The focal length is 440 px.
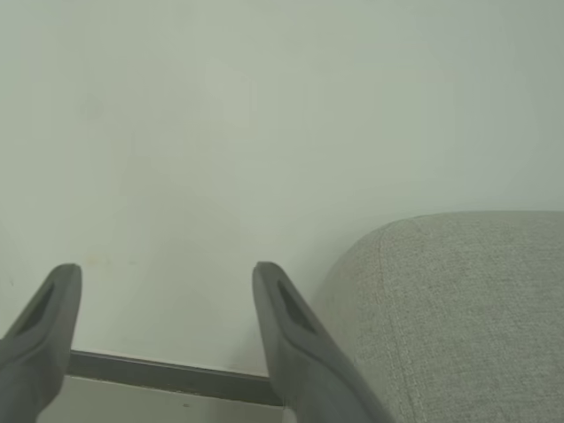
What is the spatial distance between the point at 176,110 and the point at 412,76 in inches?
7.39

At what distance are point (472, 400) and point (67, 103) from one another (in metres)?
0.381

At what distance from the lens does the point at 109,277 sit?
0.474m

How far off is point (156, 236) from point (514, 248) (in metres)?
0.309

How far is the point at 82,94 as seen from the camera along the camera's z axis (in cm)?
38.0

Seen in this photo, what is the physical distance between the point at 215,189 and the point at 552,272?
0.264 m

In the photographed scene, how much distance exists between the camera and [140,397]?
539 mm

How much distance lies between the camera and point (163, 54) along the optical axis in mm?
365

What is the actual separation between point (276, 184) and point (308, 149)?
0.137 feet

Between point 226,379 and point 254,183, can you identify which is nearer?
point 254,183

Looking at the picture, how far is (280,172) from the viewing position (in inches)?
16.06

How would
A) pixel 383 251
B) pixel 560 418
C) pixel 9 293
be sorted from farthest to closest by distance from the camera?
pixel 9 293
pixel 383 251
pixel 560 418

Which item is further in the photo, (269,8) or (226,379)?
(226,379)

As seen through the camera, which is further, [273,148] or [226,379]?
[226,379]

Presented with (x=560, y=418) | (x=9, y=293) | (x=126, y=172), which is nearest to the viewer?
(x=560, y=418)

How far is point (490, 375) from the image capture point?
0.664ft

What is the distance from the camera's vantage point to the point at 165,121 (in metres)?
0.390

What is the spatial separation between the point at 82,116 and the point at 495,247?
1.126 feet

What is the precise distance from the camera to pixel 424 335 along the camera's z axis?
0.233 m

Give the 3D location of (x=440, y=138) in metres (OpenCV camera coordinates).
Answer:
(0.122, -0.056, 0.388)

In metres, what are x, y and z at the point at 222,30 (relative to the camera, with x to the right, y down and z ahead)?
(-0.048, -0.141, 0.355)

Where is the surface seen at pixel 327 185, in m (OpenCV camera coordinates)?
(0.039, -0.022, 0.411)

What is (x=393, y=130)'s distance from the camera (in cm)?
38.7
